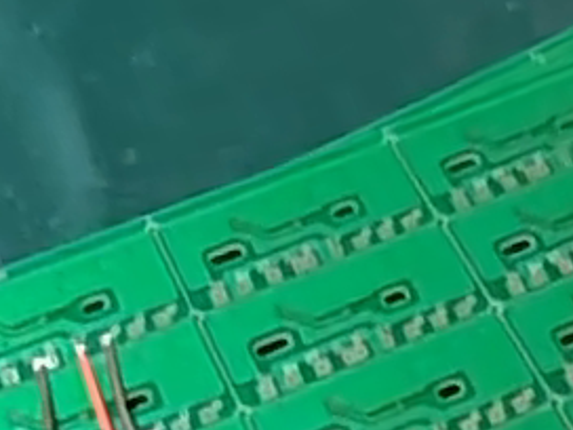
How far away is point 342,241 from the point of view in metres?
0.240

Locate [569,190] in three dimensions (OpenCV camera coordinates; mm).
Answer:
(52, -4, 245)

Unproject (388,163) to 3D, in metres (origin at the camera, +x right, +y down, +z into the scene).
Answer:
(0.019, -0.010, 0.249)

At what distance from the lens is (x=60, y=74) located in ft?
0.977

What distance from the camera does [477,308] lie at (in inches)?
9.13

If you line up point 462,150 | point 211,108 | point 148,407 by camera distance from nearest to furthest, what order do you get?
point 148,407 → point 462,150 → point 211,108

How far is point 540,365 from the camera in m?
0.226

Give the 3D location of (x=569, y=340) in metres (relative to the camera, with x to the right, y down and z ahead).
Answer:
(0.049, 0.022, 0.230)

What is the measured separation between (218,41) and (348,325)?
100 millimetres

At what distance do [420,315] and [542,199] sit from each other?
34 mm

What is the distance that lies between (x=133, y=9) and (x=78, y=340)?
10.7 centimetres

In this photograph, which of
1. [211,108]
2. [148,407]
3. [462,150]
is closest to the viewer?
[148,407]

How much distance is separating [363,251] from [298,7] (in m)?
0.092

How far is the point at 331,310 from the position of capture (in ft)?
0.760

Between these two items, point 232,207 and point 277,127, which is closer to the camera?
point 232,207

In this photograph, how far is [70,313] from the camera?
231 mm

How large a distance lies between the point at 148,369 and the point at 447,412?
0.051 metres

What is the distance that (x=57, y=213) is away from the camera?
278mm

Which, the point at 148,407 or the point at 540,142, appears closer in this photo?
the point at 148,407

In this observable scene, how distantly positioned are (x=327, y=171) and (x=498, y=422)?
0.057m

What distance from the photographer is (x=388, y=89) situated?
30.5cm

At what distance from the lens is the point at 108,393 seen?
0.222m
